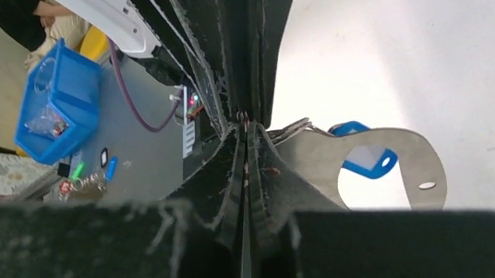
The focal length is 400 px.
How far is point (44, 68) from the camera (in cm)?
91.8
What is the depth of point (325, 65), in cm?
48.4
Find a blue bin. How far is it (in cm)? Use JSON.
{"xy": [66, 68], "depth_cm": 87.5}
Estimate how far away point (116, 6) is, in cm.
48.7
